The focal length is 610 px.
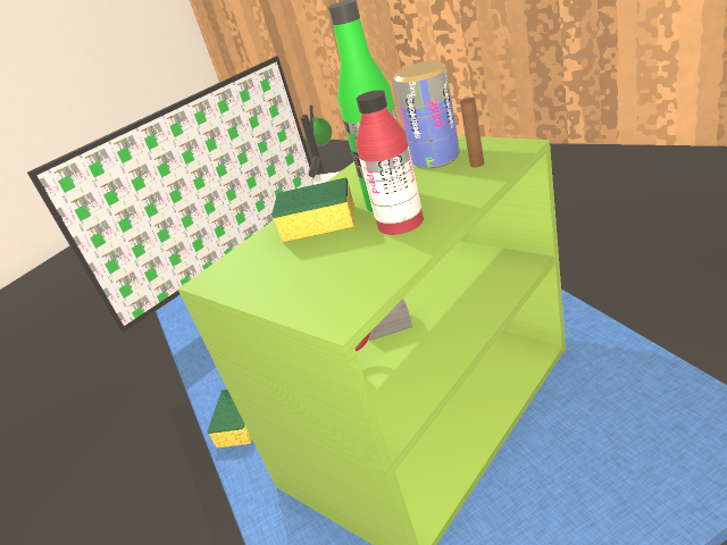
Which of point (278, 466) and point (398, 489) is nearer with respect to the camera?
point (398, 489)

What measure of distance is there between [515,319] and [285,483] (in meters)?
0.44

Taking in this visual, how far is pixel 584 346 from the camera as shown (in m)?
0.96

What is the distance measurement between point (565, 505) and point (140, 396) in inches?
73.01

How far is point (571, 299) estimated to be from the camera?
1.06 m

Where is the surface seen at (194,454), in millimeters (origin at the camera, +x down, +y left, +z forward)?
(582, 538, 1930)

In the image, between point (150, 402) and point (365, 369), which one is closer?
point (365, 369)

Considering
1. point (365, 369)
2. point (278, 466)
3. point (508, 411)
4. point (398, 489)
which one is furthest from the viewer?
point (508, 411)

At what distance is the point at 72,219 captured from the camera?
3.349 feet

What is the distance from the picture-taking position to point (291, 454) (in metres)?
0.76

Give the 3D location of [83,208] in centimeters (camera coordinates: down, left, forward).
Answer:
(-10.9, 47.7, 103.0)

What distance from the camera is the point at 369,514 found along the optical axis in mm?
712

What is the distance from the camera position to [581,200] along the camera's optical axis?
2.65 meters

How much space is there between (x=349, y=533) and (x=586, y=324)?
512 millimetres

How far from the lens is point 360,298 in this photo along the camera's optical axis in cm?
58.5

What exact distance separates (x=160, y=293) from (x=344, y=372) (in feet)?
2.37

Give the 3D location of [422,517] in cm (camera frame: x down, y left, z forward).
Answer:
(30.9, -7.4, 76.5)

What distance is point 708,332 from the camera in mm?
1840

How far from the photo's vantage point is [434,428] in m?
0.88

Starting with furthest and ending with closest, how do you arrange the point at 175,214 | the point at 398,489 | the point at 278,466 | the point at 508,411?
the point at 175,214 > the point at 508,411 > the point at 278,466 > the point at 398,489

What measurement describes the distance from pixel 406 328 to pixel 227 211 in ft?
1.91

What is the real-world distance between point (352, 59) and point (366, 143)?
9.4 centimetres

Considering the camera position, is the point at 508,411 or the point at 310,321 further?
the point at 508,411
